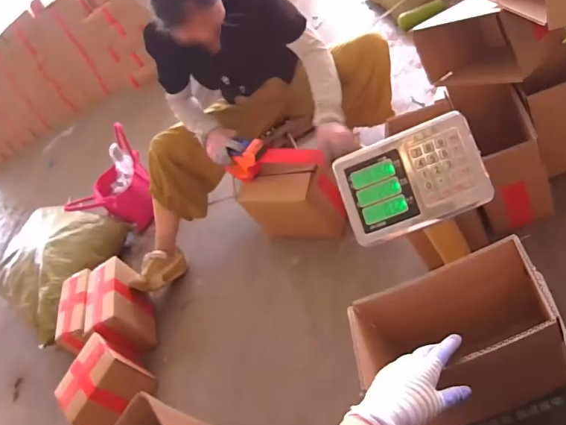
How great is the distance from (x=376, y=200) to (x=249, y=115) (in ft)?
2.155

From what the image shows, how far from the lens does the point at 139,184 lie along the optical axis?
1.585 meters

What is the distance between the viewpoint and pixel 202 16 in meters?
0.943

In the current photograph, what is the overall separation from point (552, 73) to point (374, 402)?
0.728 m

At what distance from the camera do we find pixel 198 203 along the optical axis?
1.398 metres

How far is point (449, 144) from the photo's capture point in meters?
0.667

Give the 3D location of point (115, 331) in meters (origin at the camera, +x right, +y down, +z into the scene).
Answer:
(-0.456, 0.331, 1.151)

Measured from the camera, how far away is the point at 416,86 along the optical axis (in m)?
1.389

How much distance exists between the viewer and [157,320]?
1326 millimetres

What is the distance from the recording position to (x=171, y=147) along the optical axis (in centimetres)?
130.3

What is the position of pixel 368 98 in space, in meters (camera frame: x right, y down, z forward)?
(0.215, -0.287, 1.119)

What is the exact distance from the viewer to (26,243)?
5.667 ft

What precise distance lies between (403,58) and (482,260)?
1.150m

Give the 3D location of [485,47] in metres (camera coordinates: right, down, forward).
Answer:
(0.516, -0.416, 1.035)

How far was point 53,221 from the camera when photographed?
1745 millimetres
